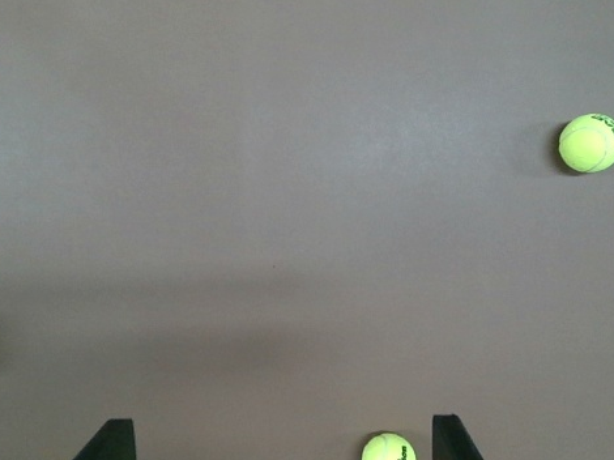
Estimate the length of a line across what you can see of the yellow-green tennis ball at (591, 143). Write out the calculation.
True size ≈ 6.4 cm
Opposite edges: (591, 114), (591, 171)
Size in the image = 171 − 114 = 57 px
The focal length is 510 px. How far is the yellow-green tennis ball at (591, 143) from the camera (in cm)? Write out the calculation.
Depth = focal length × true size / size in the image = 510 × 6.4 / 57 = 57.3 cm
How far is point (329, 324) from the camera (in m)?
0.645
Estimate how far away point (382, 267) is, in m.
0.636
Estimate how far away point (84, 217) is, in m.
0.643
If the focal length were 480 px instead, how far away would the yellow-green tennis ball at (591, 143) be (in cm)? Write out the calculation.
Depth = focal length × true size / size in the image = 480 × 6.4 / 57 = 53.9 cm
